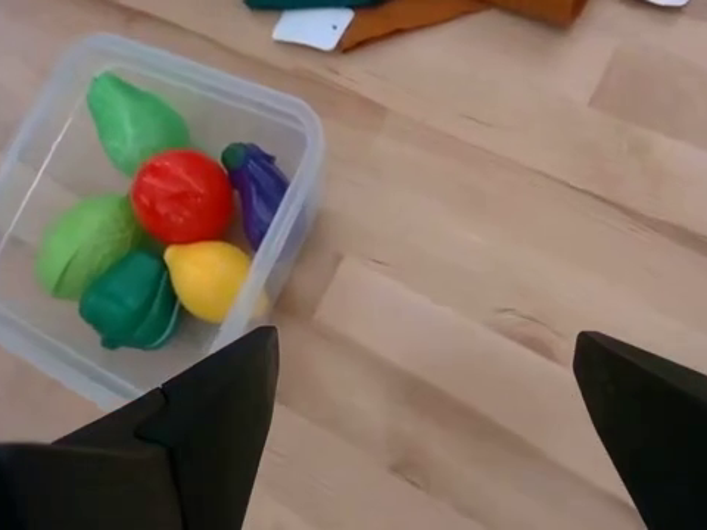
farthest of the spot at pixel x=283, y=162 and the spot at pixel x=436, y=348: the spot at pixel x=283, y=162
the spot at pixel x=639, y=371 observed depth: 0.083 m
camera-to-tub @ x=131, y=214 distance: 0.279 m
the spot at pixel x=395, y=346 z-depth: 0.265 m
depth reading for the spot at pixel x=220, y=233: 0.270 m
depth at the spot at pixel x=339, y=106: 0.303 m
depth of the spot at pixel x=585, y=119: 0.264 m
